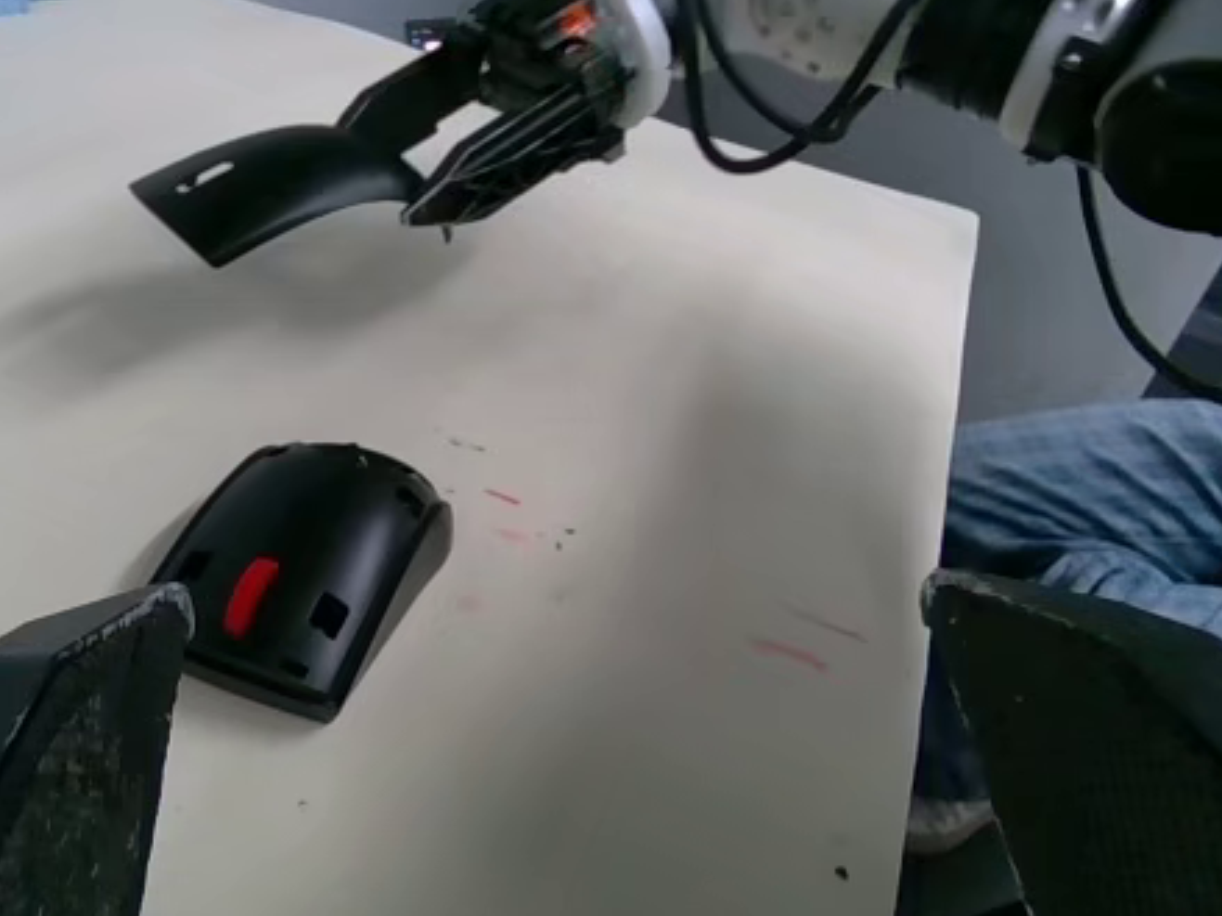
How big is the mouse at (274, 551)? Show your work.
Real span ≈ 5.7 cm
Endpoints: (203, 501), (387, 631)
Apparent span = √((387 - 203)² + (631 - 501)²) = 225 px
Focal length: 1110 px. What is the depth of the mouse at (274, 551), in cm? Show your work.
Depth = focal length · real span / apparent span = 1110 · 5.7 / 225 = 28.1 cm
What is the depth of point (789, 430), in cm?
40.8
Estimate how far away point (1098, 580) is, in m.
0.840
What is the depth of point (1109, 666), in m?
0.076
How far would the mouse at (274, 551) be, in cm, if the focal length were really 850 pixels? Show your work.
Depth = focal length · real span / apparent span = 850 · 5.7 / 225 = 21.5 cm
